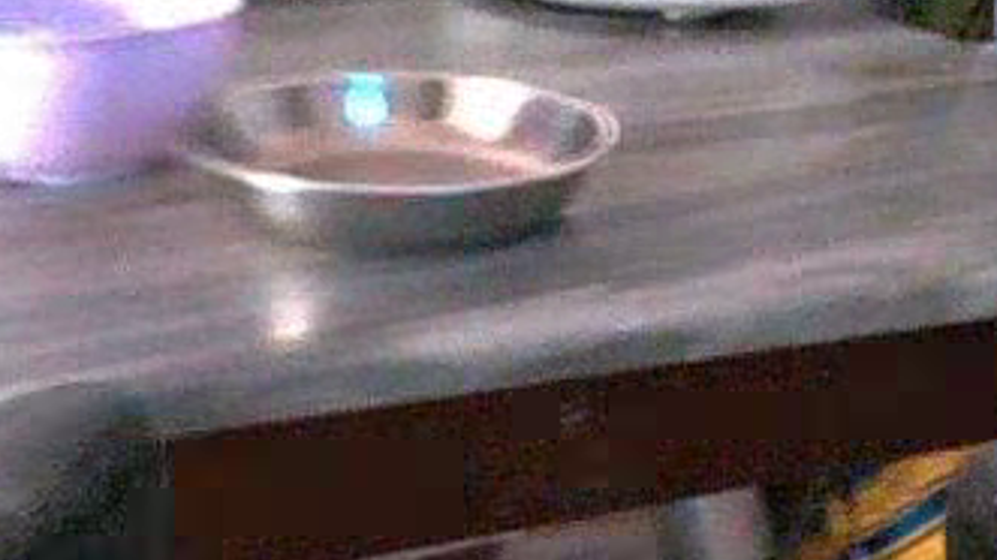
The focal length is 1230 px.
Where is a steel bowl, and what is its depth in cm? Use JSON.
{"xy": [359, 158], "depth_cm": 48.3}
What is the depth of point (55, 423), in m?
0.091
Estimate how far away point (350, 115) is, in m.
0.489
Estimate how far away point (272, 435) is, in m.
0.367
